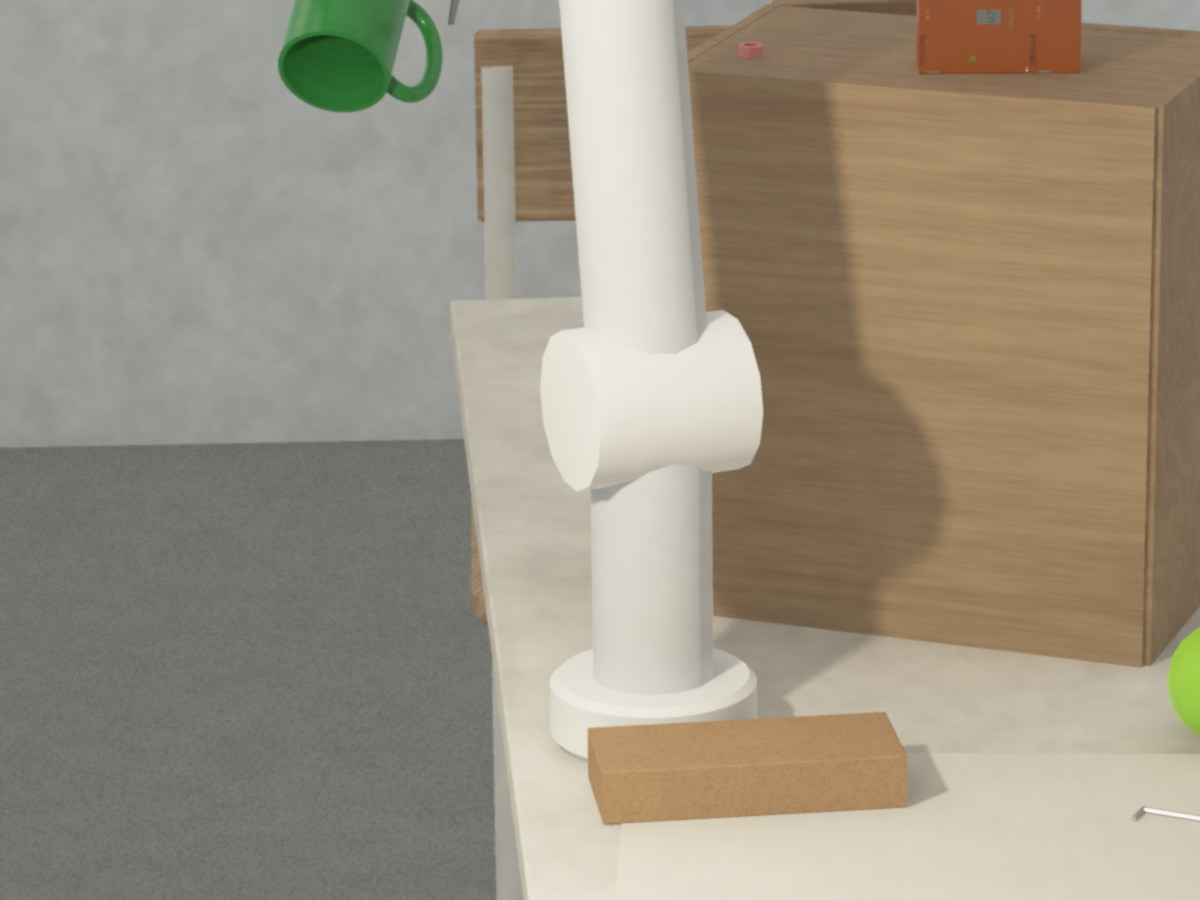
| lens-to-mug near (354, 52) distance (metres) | 2.93 |
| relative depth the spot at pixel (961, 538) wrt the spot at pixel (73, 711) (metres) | -2.41 |
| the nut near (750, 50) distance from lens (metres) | 2.74 |
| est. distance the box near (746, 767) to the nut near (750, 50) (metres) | 0.45 |
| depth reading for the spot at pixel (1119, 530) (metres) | 2.70 |
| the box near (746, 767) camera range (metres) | 2.51 |
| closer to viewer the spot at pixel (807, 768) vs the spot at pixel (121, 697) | spot at pixel (807, 768) |
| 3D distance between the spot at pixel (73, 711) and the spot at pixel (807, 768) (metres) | 2.72 |
